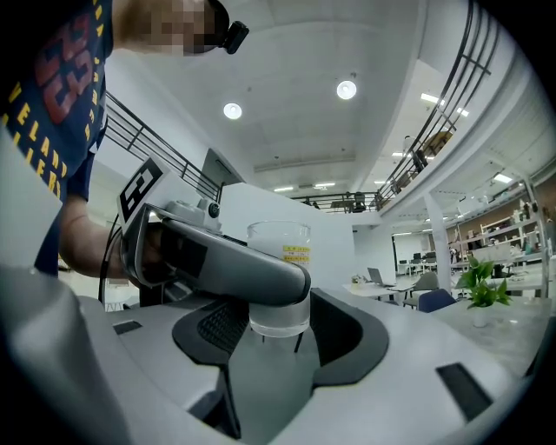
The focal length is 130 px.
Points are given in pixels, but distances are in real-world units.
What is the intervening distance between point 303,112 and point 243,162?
11.348ft

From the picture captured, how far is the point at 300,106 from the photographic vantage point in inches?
148.88

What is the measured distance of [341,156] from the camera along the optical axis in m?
5.92

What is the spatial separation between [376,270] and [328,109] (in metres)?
5.45

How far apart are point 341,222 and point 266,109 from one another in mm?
4741

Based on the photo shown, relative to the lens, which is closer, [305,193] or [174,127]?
[174,127]

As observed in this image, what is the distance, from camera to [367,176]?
521.7 cm

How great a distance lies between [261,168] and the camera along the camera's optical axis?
6.94 meters

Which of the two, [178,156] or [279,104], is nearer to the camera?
[178,156]

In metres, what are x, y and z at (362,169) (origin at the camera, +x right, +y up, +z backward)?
(4.101, 2.663, -5.443)

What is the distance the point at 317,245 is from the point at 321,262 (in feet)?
1.37

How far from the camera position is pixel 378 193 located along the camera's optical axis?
455.7 centimetres

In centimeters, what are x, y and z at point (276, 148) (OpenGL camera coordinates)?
(-7.5, 360.3, -572.0)

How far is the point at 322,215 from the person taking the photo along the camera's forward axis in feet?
11.10

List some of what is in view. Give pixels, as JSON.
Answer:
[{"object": "cup", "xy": [280, 320]}]

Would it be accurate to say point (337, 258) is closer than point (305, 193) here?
Yes

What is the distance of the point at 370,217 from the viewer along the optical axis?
173.70 inches

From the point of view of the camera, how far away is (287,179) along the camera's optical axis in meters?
7.62
